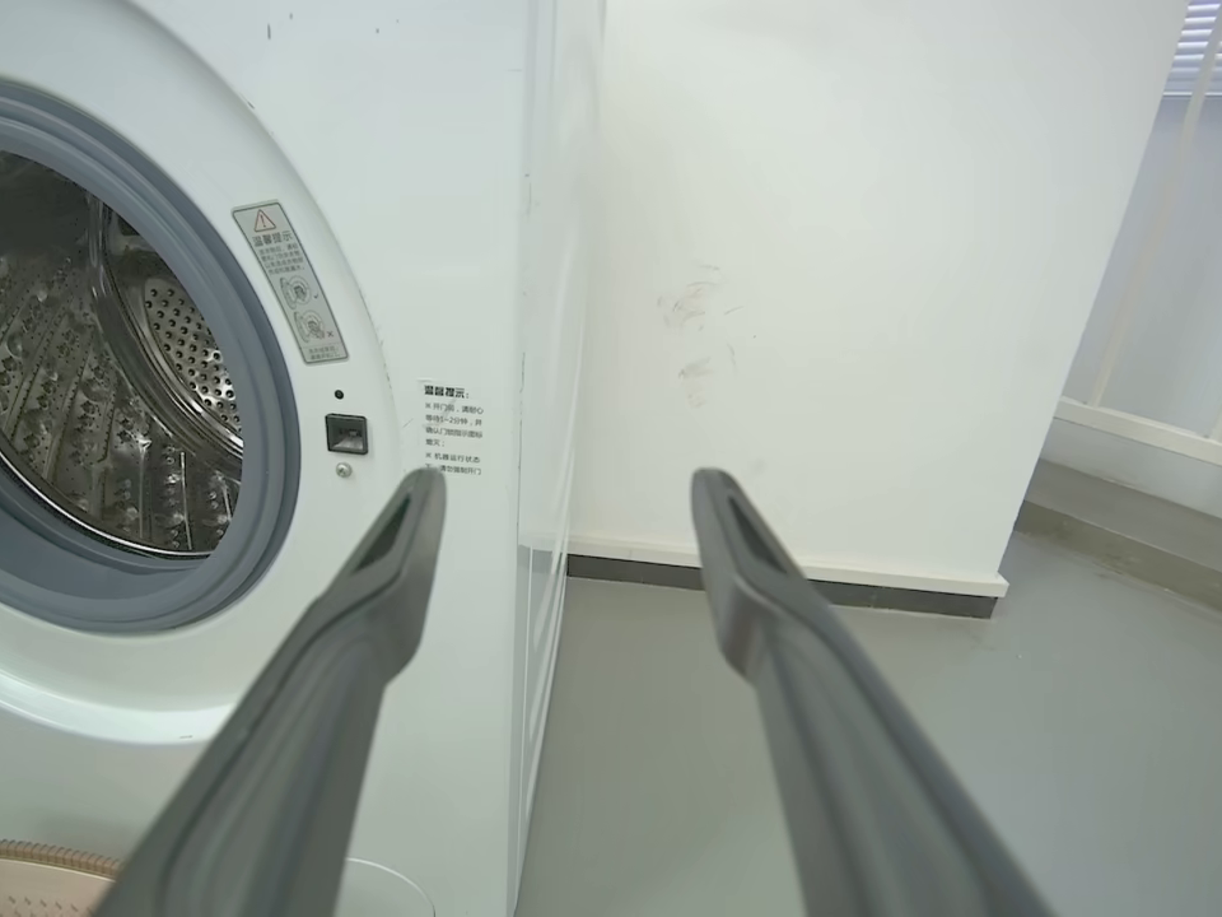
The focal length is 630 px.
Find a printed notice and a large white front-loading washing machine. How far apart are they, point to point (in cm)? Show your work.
Printed notice: pixel (260, 220), depth ≈ 30.8 cm
Large white front-loading washing machine: pixel (169, 246), depth ≈ 31.5 cm
Difference across the image ≈ 5.1 cm
Depth difference = 31.5 - 30.8 = 0.7 cm
Distance = sqrt(difference across the image^2 + depth difference^2) = sqrt(5.1^2 + 0.7^2) = 5.1 cm
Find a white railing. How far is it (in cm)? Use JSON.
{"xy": [1142, 431], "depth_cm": 125.0}
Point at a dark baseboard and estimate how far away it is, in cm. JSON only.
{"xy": [593, 568], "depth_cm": 107.4}
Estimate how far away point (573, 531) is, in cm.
105.4
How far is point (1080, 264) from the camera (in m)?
0.787
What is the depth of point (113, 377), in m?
0.698
